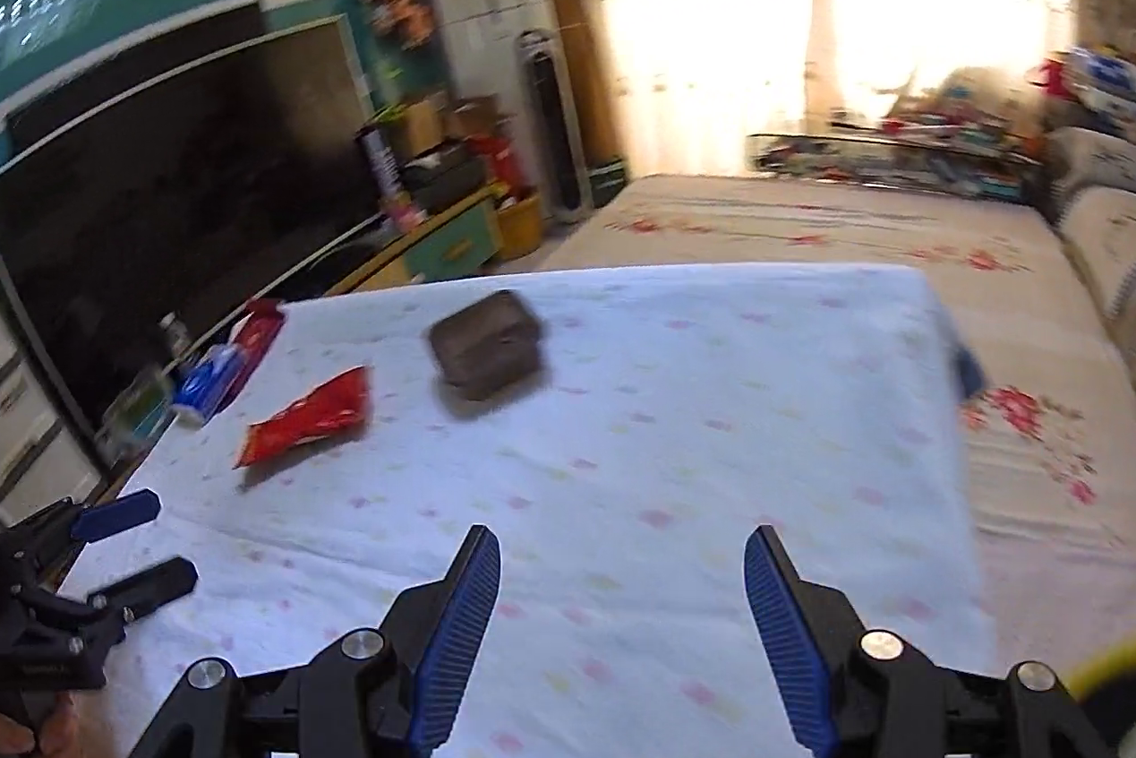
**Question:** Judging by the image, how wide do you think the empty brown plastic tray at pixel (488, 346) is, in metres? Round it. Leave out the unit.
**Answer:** 0.07

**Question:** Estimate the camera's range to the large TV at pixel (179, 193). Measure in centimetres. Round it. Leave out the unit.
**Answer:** 118

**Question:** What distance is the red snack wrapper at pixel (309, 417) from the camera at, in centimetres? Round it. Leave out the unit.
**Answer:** 34

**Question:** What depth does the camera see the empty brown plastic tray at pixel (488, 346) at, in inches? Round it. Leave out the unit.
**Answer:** 13

